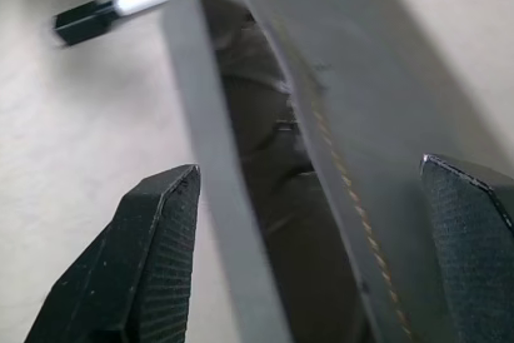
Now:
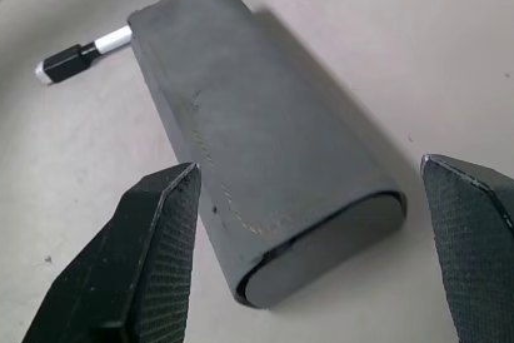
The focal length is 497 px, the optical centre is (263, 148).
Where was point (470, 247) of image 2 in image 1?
on the gripper
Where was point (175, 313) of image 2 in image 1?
on the gripper
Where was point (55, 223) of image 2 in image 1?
[59, 251]
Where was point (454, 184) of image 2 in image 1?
on the gripper
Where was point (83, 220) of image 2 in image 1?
hidden
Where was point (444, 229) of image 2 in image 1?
on the gripper
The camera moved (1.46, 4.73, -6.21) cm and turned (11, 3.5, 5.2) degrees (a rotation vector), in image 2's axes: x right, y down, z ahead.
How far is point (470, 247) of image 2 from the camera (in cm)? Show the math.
Same point in image 1: it moves with the camera, so can't triangulate
Estimated depth ≈ 8.1 cm
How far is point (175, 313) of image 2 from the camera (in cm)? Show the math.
Same point in image 1: it moves with the camera, so can't triangulate
Estimated depth ≈ 7.8 cm
